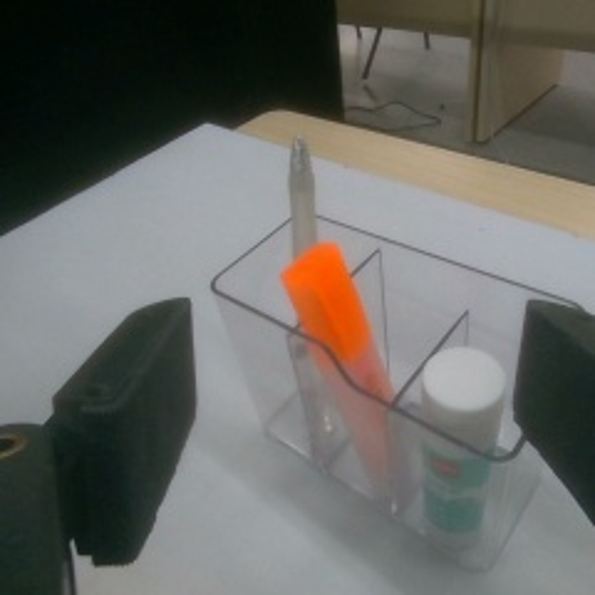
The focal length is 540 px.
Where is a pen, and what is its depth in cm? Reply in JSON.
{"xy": [301, 177], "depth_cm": 23.4}
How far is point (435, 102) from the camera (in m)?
2.073
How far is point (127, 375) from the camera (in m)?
0.072
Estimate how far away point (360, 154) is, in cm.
53.3
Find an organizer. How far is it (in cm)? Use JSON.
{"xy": [440, 306], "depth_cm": 22.2}
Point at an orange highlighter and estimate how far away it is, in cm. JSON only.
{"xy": [316, 278], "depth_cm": 18.7}
